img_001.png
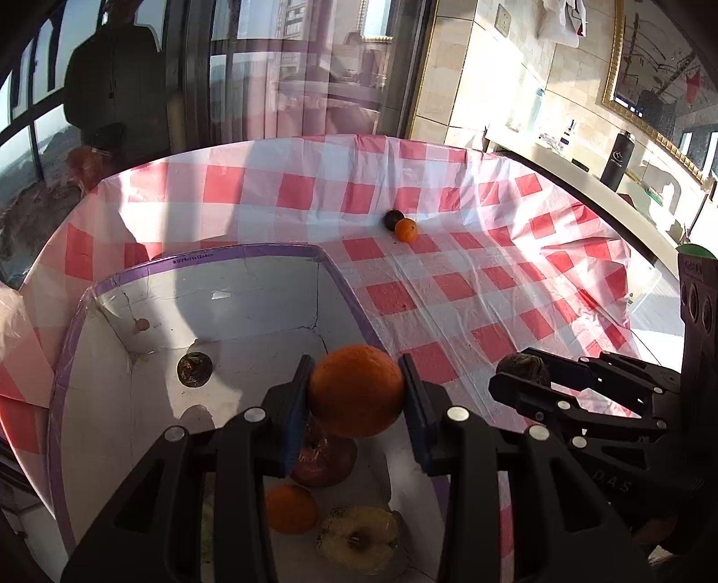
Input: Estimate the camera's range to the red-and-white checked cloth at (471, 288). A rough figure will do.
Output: Around 16 inches.
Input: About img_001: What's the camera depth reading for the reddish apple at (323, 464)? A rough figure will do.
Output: The reddish apple at (323, 464) sits about 7 inches away.
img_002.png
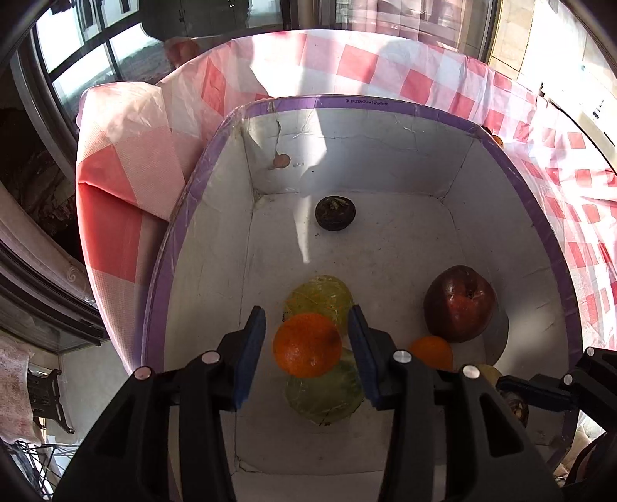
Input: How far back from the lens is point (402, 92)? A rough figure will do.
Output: The camera is 12 inches from point (402, 92).
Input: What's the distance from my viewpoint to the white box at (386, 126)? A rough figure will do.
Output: That's 8 inches.
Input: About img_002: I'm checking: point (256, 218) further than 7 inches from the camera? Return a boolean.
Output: true
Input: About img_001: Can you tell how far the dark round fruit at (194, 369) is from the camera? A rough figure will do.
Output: About 9 inches.
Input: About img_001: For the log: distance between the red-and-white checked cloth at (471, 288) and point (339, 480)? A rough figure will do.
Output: Roughly 13 inches in a straight line.
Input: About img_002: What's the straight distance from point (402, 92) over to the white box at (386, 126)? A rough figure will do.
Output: ~8 inches
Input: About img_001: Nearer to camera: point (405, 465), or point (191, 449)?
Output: The nearer one is point (191, 449).
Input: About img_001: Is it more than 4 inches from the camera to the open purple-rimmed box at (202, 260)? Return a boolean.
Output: true
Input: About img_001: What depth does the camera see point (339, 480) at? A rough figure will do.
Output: The camera is 7 inches from point (339, 480).
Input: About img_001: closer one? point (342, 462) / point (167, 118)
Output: Point (342, 462) is nearer the lens.
